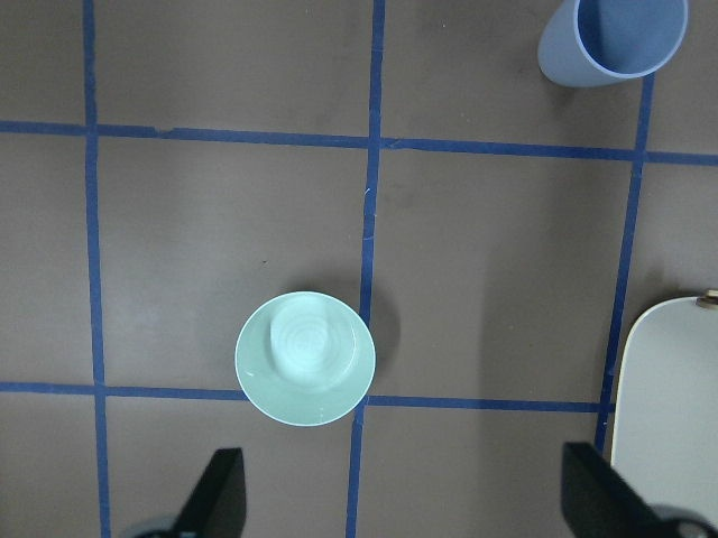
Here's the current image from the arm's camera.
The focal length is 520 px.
Operator: Measure the straight-line distance from the mint-green bowl at pixel [304, 359] to the spot at [184, 259]. (Unit: centimetres) Leave out the unit.
Robot: 14.3
Operator: What depth does the camera see the mint-green bowl at pixel [304, 359] at? (Unit: centimetres) Leave out the unit.
Robot: 48.9
Operator: Please give distance of the spot at [421, 359] from the spot at [71, 331]. (Unit: centimetres) Leave out the unit.
Robot: 32.6
Operator: How far are the spot at [700, 224] and the spot at [149, 75] from each other? (Unit: centimetres) Leave out the unit.
Robot: 50.8
Operator: Depth estimate for the spot at [700, 224], please. (Unit: centimetres) Leave out the unit.
Robot: 47.6
Operator: What is the distance between the camera and the spot at [421, 359]? (Unit: centimetres) Leave out the unit.
Robot: 49.2
Operator: Range to the spot at [248, 174]? (Unit: centimetres) Leave out the unit.
Robot: 46.1
